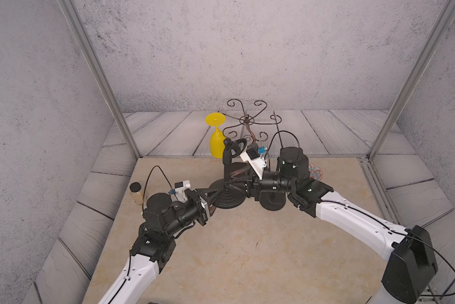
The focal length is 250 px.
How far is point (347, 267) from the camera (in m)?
0.880
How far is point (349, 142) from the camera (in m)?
1.218
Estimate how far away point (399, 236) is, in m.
0.467
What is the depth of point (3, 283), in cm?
56.4
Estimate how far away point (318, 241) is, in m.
0.944
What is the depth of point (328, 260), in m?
0.897
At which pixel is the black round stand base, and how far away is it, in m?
(274, 201), 1.064 m
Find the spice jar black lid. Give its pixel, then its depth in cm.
(135, 187), 99.2 cm
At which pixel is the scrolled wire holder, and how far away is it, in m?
(250, 121), 0.921 m
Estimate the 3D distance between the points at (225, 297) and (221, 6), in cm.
94.3
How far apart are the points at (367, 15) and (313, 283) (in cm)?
90.8
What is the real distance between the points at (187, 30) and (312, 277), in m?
0.951
